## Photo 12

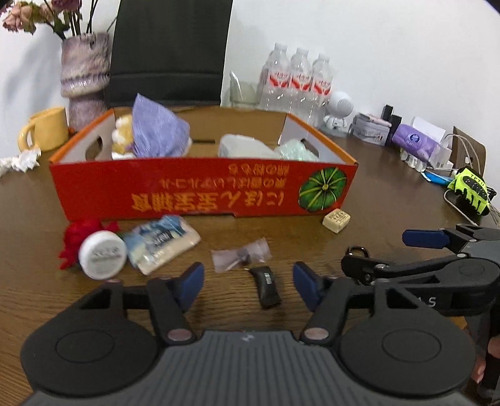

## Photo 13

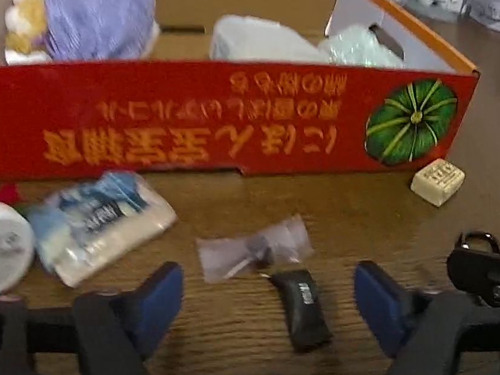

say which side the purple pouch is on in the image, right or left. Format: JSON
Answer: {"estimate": "left"}
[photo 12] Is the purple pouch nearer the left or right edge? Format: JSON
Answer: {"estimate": "left"}
